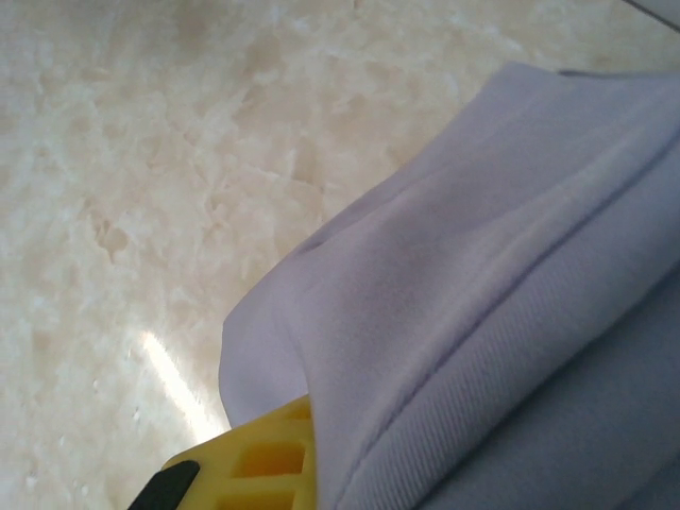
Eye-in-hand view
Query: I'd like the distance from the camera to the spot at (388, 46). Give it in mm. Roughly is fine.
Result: roughly 343 mm
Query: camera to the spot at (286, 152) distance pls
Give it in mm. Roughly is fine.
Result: roughly 349 mm
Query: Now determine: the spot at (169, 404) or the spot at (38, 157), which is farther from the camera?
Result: the spot at (38, 157)
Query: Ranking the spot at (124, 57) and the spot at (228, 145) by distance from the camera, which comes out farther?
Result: the spot at (124, 57)
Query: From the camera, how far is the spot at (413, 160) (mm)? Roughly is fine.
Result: roughly 314 mm
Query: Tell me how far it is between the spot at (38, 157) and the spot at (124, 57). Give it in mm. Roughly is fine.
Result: roughly 139 mm
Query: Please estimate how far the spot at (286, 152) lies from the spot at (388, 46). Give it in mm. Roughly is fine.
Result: roughly 121 mm
